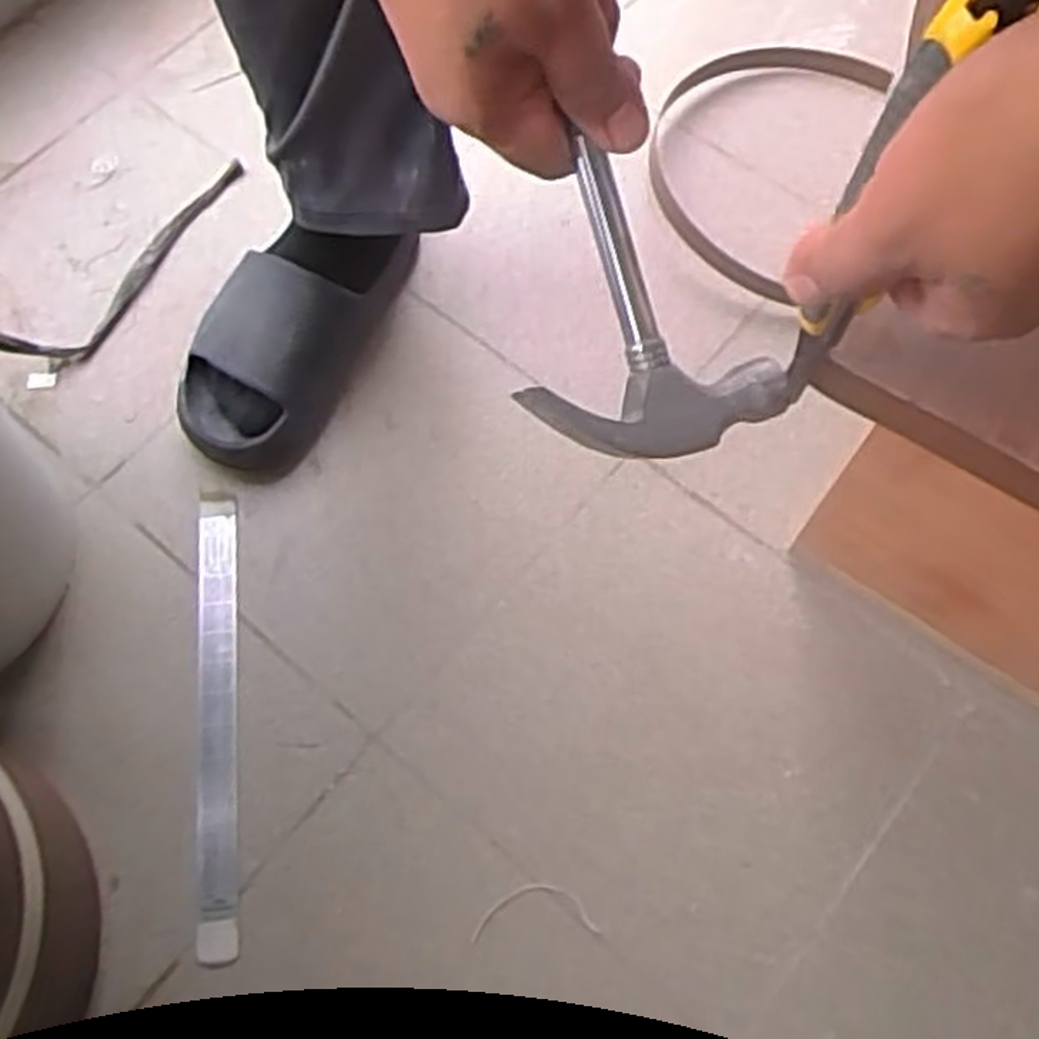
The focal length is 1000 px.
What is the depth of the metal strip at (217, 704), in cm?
72.0
